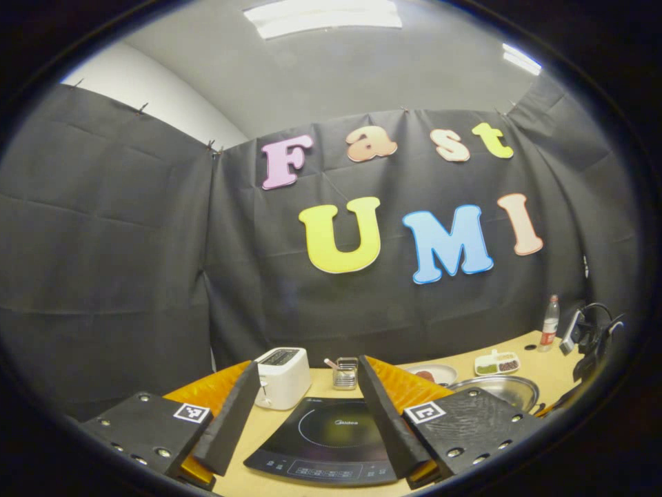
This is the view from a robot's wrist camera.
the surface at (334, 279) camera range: 91.9 centimeters.
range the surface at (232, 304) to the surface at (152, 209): 67.2 centimeters.
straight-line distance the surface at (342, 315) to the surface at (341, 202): 57.1 centimeters.
